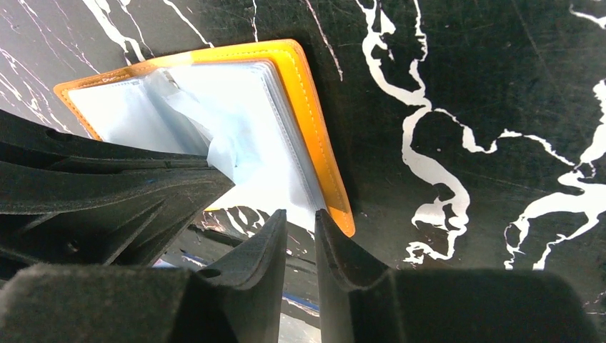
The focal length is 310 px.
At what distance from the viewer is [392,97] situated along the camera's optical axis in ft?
0.345

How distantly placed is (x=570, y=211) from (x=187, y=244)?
0.356 m

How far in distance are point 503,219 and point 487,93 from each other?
56mm

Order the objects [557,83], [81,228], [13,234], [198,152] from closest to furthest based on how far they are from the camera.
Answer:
[557,83]
[13,234]
[81,228]
[198,152]

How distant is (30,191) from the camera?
0.099m

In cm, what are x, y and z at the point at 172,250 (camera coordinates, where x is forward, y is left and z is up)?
(41.2, 17.5, -10.1)

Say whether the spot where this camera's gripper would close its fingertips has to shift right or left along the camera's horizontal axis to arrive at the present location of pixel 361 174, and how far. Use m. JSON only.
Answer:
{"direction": "right", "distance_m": 0.028}

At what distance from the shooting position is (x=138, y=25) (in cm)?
13.9

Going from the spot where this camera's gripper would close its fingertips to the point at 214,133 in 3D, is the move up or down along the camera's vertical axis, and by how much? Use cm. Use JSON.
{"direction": "up", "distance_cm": 3.9}

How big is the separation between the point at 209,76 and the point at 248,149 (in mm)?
39

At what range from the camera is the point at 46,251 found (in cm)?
11.4

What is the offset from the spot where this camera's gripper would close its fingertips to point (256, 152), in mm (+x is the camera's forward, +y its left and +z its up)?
(0, 21, 30)

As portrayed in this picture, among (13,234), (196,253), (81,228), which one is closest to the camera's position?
(13,234)

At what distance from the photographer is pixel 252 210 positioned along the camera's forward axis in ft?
0.707

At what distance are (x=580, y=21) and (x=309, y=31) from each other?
0.231 ft

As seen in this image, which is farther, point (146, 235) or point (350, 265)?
point (146, 235)

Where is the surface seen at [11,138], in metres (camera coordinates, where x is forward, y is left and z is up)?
(0.108, 0.103, 0.013)

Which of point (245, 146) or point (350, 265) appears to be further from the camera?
point (245, 146)

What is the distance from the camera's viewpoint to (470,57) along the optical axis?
0.280ft

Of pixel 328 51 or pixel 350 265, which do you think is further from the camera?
pixel 328 51

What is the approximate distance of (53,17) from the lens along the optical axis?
0.543 ft

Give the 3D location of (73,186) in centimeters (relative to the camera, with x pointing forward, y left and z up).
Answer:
(11.1, 8.3, -0.4)

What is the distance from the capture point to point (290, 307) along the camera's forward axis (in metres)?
0.328

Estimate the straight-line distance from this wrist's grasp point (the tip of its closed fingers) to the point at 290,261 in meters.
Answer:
0.124

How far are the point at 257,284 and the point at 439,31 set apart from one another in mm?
80

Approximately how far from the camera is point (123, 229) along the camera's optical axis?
0.142 metres

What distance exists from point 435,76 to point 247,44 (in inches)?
2.65
